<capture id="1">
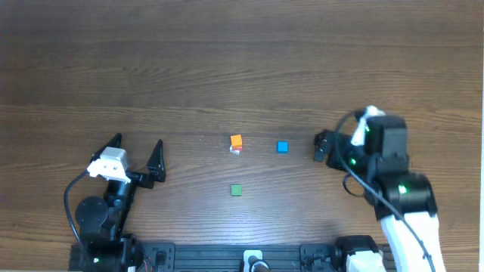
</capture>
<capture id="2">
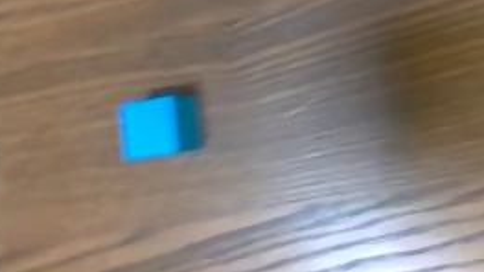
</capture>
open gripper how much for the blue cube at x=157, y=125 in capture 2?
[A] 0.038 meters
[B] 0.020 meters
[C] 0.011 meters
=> [A] 0.038 meters
